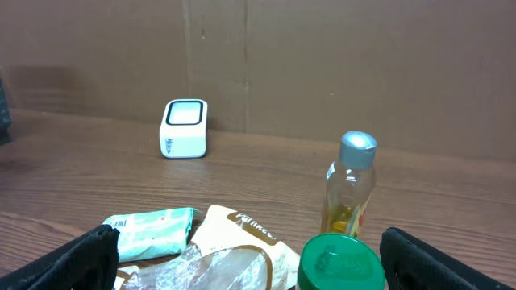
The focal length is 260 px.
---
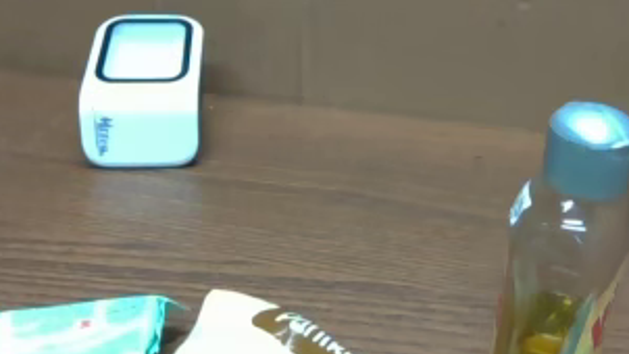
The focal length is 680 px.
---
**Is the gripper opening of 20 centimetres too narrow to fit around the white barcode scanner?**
no

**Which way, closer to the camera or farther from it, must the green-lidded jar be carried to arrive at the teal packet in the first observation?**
farther

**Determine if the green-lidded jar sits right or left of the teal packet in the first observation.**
right

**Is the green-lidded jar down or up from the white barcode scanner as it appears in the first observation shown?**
down

